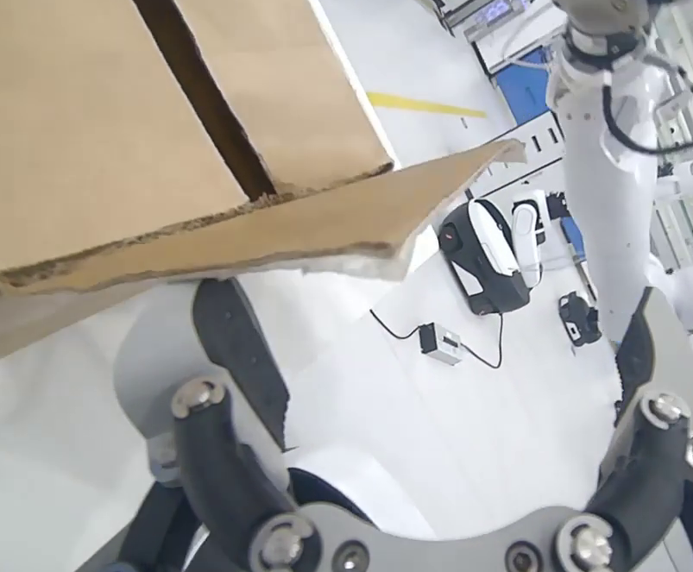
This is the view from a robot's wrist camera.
Prompt: Please tell me the depth of pixel column 418, row 83 as seen from the camera. In metres, please. Answer in a sentence.
Response: Looking through the camera, pixel column 418, row 83 is about 3.37 metres away.

Prompt: What's the camera depth reading for pixel column 512, row 284? In metres, please. Answer in a sentence.
Response: The camera sees pixel column 512, row 284 at a depth of 2.19 metres.

Prompt: Given pixel column 684, row 469 and pixel column 570, row 125, return the one closer to the camera. Answer in a sentence.
Response: Depth-wise, of pixel column 684, row 469 and pixel column 570, row 125, the nearer is pixel column 684, row 469.

Prompt: I want to know how far pixel column 589, row 216 is from the camera. In metres, please. Answer in a sentence.
Response: The distance between the lens and pixel column 589, row 216 is 0.40 metres.

